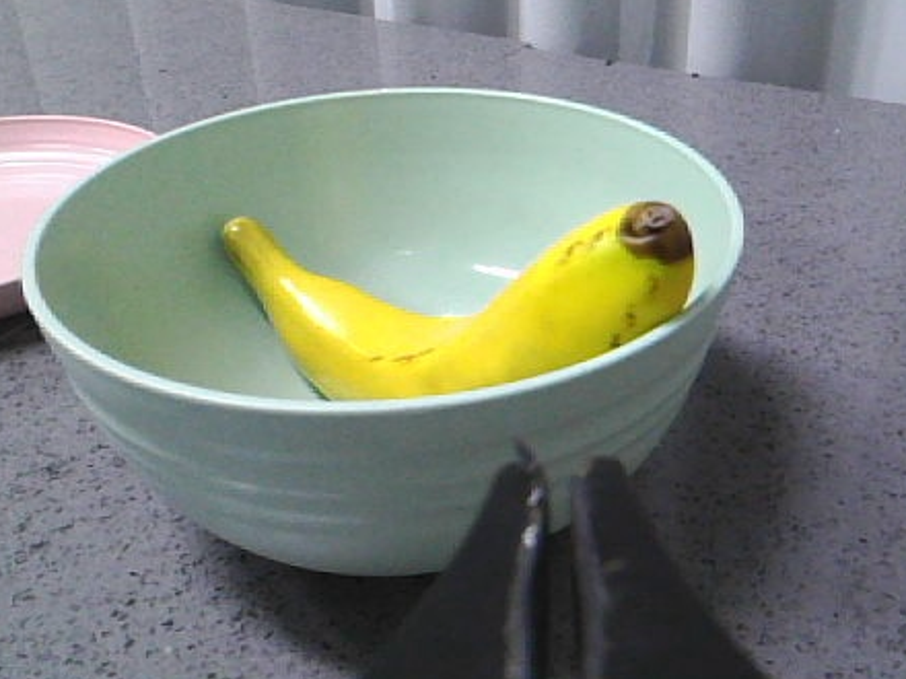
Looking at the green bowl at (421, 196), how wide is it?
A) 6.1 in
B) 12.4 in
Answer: A) 6.1 in
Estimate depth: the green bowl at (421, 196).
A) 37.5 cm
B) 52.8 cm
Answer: A) 37.5 cm
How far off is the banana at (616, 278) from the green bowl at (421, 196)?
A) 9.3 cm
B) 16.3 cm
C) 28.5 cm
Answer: B) 16.3 cm
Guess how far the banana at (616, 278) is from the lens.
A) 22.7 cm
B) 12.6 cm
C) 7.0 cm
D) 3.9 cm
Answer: A) 22.7 cm
